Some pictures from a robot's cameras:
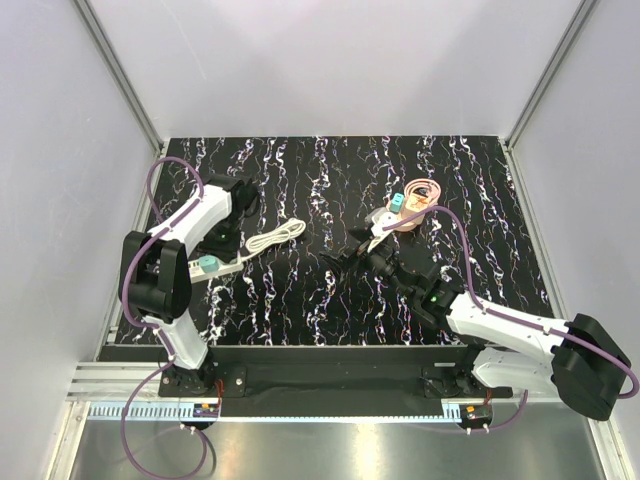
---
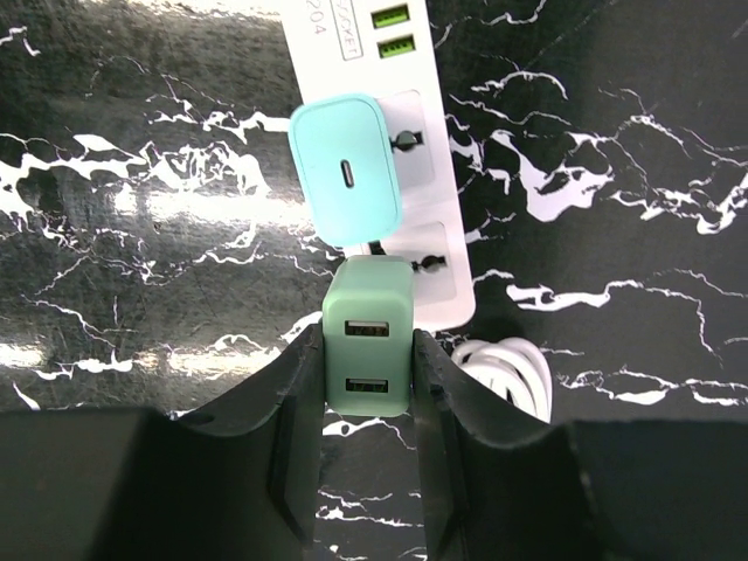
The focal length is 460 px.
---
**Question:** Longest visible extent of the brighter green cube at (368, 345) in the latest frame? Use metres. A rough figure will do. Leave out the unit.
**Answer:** 0.05

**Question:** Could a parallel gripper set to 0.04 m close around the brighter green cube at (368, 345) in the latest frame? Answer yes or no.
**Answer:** yes

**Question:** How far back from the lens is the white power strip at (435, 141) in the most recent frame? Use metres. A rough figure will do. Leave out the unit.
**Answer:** 0.17

